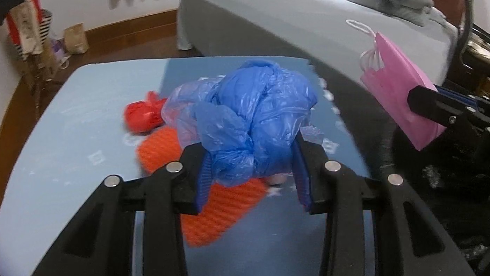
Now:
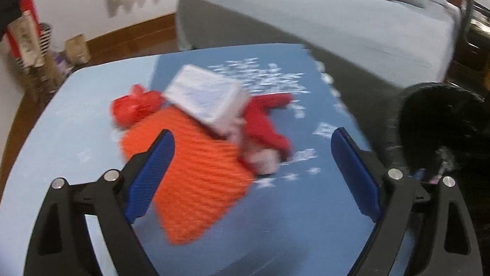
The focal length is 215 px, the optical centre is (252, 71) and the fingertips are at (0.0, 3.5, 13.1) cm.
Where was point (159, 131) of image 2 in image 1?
[179, 141]
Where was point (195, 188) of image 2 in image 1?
[214, 195]
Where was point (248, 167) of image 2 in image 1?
[260, 177]
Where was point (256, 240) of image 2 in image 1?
[267, 244]
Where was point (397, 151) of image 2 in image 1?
[390, 169]
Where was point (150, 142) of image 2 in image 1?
[171, 151]
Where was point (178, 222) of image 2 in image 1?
[197, 226]
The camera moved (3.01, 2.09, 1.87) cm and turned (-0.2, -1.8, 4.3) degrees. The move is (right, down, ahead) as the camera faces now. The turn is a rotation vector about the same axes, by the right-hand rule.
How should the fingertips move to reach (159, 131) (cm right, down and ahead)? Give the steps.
Same point in image 1: (179, 141)
Lens distortion: too large to triangulate
Depth by eye ~ 21.9 cm
Right of the camera ~ -10.5 cm
Down from the camera ~ 6.7 cm
Offset = (right, down, depth) - fingertips = (-10.5, 6.7, 21.9) - (0.0, 3.5, 13.1) = (-10.5, 3.2, 8.8) cm
Would the fingertips close on that exact spot? no
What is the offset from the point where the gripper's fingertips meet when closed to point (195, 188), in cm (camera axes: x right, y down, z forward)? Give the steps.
Same point in image 1: (214, 195)
Lens distortion: too large to triangulate
Depth by eye ~ 17.2 cm
Right of the camera ~ -5.3 cm
Down from the camera ~ 10.7 cm
Offset = (right, down, depth) - fingertips = (-5.3, 10.7, 17.2) - (0.0, 3.5, 13.1) = (-5.3, 7.2, 4.1) cm
Would the fingertips close on that exact spot? no
